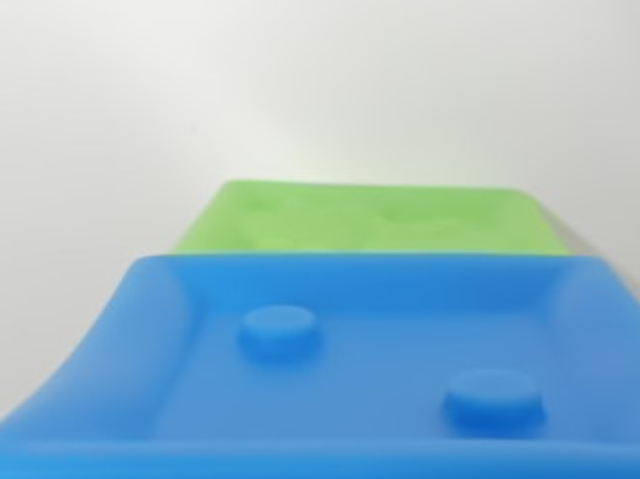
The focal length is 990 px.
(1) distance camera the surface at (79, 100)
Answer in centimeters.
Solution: 17.4
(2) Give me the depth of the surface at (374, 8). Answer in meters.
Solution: 0.168
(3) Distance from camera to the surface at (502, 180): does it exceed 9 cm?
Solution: Yes.
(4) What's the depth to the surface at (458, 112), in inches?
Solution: 6.7
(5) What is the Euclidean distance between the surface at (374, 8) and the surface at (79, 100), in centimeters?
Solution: 5.3
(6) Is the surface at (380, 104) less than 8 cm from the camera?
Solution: No.
